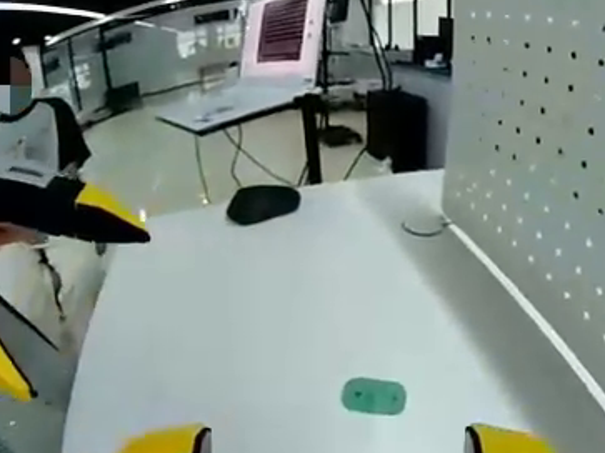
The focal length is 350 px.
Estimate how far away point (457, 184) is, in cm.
37.9
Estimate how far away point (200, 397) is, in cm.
24.2
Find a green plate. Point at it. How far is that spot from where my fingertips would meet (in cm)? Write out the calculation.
Where the fingertips would meet: pixel (366, 410), depth ≈ 12.8 cm
Green plate: pixel (375, 393), depth ≈ 23.5 cm
Forward = object depth - fingertip depth = 23.5 - 12.8 = 10.7 cm
Right of the fingertips ≈ 1.6 cm
Down from the fingertips ≈ 3.4 cm
Distance = sqrt(forward^2 + right^2 + down^2) = sqrt(10.7^2 + 1.6^2 + 3.4^2) = 11.3 cm
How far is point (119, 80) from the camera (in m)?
4.683
